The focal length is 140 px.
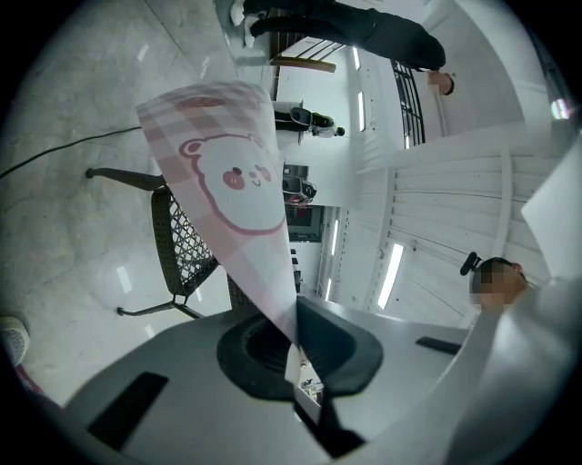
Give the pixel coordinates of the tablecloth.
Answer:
[241, 213]

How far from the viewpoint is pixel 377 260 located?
2211 mm

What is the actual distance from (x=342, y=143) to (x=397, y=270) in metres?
3.074

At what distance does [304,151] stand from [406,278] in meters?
3.557

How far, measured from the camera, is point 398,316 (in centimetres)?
168.5

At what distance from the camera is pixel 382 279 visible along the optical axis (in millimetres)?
2083

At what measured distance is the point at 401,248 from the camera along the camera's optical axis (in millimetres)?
1828

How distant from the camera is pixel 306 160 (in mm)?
3365

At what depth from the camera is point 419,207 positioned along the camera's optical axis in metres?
1.578

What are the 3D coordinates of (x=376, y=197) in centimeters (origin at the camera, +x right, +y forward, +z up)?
(158.8, 230.3, 64.3)

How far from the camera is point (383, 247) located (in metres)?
2.132

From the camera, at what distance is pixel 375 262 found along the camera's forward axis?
2256 mm

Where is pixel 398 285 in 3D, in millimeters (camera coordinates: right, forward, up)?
(1704, 1794, -867)
